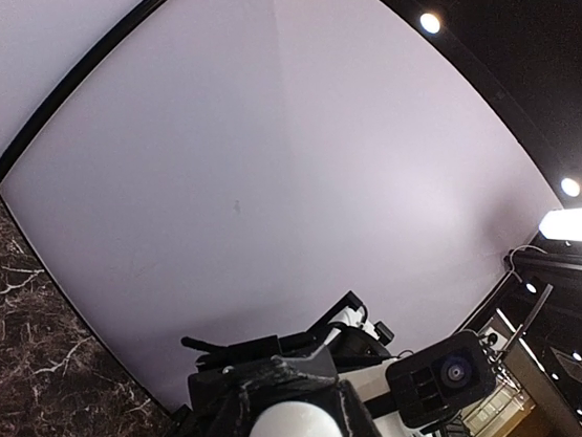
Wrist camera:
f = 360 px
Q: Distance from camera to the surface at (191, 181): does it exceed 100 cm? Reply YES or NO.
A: NO.
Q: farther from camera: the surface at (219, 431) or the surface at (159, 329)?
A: Of the surface at (219, 431) and the surface at (159, 329), the one sitting further away is the surface at (159, 329).
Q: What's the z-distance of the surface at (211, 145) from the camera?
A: Seen from the camera, the surface at (211, 145) lies at a depth of 70.5 cm.
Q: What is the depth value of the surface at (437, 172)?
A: In camera coordinates, the surface at (437, 172) has a depth of 68.6 cm.
